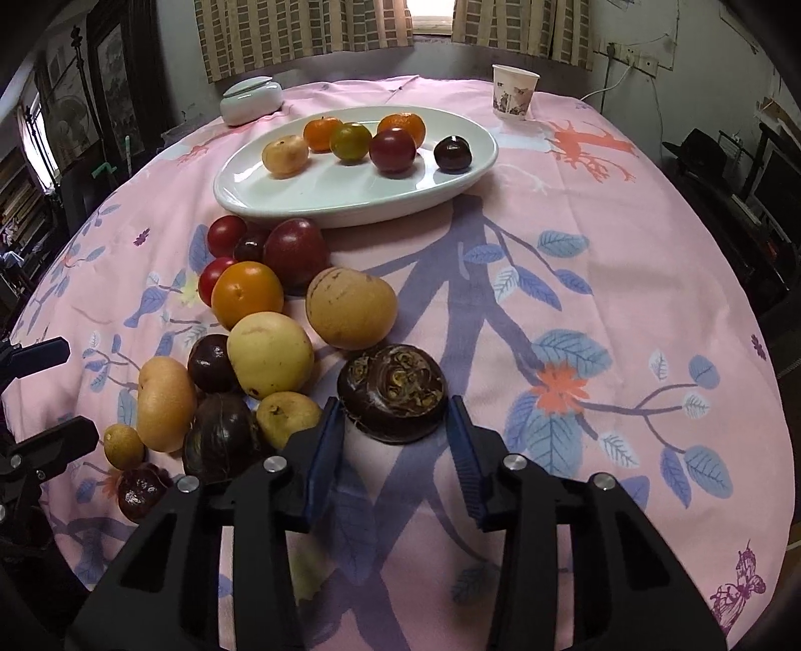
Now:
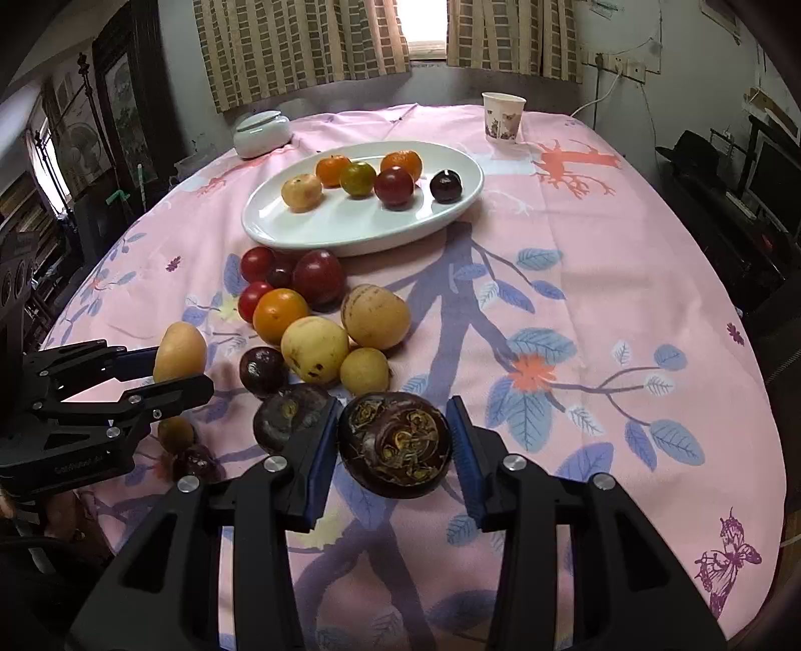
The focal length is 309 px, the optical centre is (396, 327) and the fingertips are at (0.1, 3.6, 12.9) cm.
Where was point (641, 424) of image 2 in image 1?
[676, 452]
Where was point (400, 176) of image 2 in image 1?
[400, 138]
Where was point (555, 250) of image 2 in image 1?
[580, 236]
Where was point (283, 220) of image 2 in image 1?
[261, 186]
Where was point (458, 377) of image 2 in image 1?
[471, 389]
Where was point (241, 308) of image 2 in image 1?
[201, 288]
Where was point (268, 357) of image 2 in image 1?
[225, 355]
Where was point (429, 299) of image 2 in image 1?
[434, 285]
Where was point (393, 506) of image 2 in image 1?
[386, 551]
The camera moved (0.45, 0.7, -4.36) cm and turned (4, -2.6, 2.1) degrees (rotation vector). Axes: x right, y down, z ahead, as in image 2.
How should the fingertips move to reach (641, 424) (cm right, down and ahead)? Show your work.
Same point in image 1: (676, 452)
Lens distortion: too large to triangulate
Depth by eye ≈ 12.4 cm
Right of the camera ≈ 13.5 cm
Down from the camera ≈ 5.4 cm
From the fingertips = (right, down, depth) - fingertips = (13.5, 5.4, 12.4) - (0.1, 3.6, 12.9) = (13.4, 1.8, -0.5) cm
Between the fingers? no
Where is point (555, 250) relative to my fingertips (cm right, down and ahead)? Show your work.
Same point in image 1: (580, 236)
Lens distortion: too large to triangulate
Depth by eye ≈ 22.6 cm
Right of the camera ≈ 13.2 cm
Down from the camera ≈ -6.4 cm
From the fingertips = (right, down, depth) - fingertips = (13.2, -6.4, 22.6) - (0.1, 3.6, 12.9) = (13.1, -10.0, 9.7) cm
Between the fingers? no
